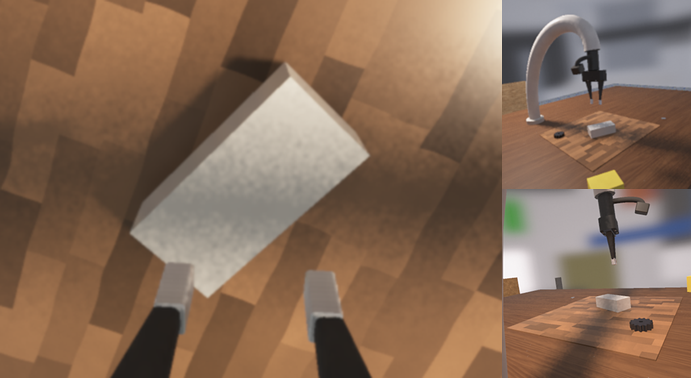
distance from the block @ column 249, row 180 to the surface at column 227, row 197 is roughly 1.3 centimetres
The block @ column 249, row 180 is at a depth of 23.9 centimetres.
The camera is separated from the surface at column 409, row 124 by 26.2 centimetres.
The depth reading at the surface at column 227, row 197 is 24.2 centimetres.
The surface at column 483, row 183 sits 27.5 centimetres from the camera.
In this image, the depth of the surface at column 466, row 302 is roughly 30.4 centimetres.
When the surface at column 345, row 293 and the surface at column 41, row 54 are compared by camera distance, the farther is the surface at column 345, row 293.
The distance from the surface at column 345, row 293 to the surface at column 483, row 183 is 9.1 centimetres.
